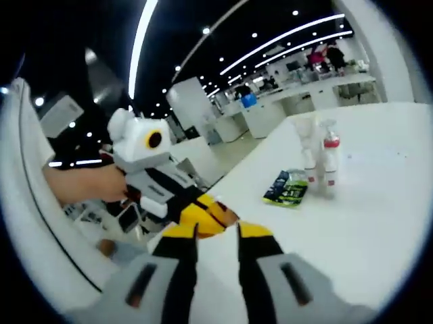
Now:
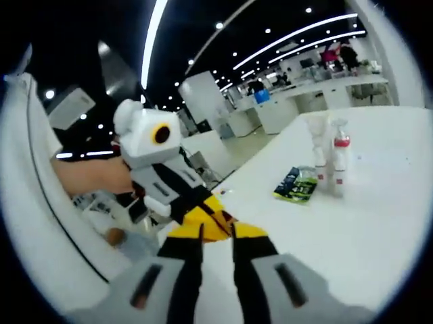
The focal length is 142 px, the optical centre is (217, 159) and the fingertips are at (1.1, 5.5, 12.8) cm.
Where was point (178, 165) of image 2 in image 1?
[170, 169]
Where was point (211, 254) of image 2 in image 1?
[206, 254]
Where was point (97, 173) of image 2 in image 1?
[89, 181]
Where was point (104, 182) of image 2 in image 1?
[97, 189]
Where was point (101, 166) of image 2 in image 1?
[93, 174]
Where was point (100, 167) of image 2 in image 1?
[92, 175]
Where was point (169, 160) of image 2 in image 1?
[160, 165]
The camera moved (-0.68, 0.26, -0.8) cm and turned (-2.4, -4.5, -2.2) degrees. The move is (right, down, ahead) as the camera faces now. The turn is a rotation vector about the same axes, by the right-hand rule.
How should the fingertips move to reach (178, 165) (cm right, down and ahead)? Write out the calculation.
Match in image 1: (170, 169)
Lens distortion: small
With the camera's turn undone = (170, 169) rotated by (2.4, 4.5, 2.2) degrees = (182, 161)
Shift in x = 182 - 178 = 4 px, too small to triangulate
Depth ≈ 18.5 cm
Right of the camera = (x - centre x) * depth / focal length = (178 - 217) * 18.5 / 142 = -5.1 cm
Down from the camera = (y - centre y) * depth / focal length = (165 - 159) * 18.5 / 142 = 0.8 cm
From the fingertips = (right, down, depth) - fingertips = (-5.1, 0.8, 18.5) - (1.1, 5.5, 12.8) = (-6.2, -4.7, 5.7) cm
Between the fingers? no
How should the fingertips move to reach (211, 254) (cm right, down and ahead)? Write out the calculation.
Match in image 1: (206, 254)
Lens distortion: too large to triangulate
Depth ≈ 28.5 cm
Right of the camera ≈ -1.3 cm
Down from the camera ≈ 22.9 cm
From the fingertips = (right, down, depth) - fingertips = (-1.3, 22.9, 28.5) - (1.1, 5.5, 12.8) = (-2.4, 17.4, 15.7) cm
Between the fingers? no
